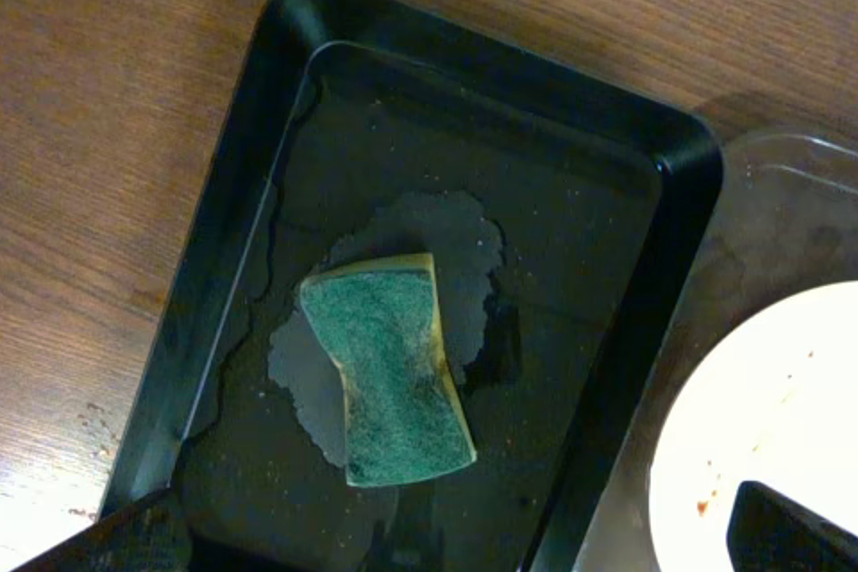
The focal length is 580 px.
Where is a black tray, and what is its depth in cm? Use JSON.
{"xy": [392, 106], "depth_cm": 25.9}
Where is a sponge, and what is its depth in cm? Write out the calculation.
Location: (372, 311)
Opposite edges: (362, 263), (410, 481)
Apparent size = √((410 − 362)² + (481 − 263)²) = 223 px
Actual size ≈ 9.3 cm
Distance from the camera = focal length × actual size ÷ apparent size = 580 × 9.3 ÷ 223 = 24.2 cm
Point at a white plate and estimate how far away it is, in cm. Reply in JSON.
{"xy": [857, 401], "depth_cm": 27.3}
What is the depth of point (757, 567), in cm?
8.9
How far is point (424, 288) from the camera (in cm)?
23.7
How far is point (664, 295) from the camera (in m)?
0.237
